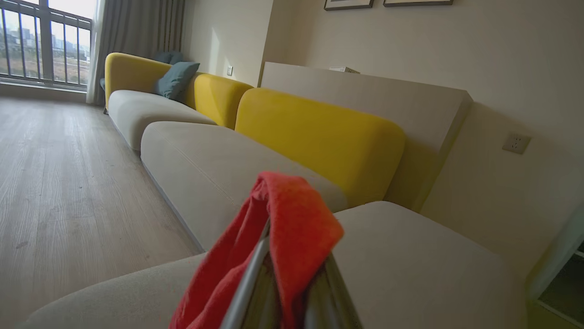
How far from the camera would you say the spot at pixel <246, 36> is? [meters]
=> Approximately 2.01 metres
What's the distance to the spot at pixel <200, 170> from the camera position? [meters]
=> Approximately 0.79 metres
Answer this for the image: the spot at pixel <192, 96> closer to the camera than the seat @ <410, 256>?
=> No
Which is at a greater distance from the camera, the spot at pixel <378, 101> or the spot at pixel <107, 135>?
=> The spot at pixel <107, 135>
So how far away from us is the spot at pixel <341, 152> in this picture? [meters]
=> Approximately 0.96 metres
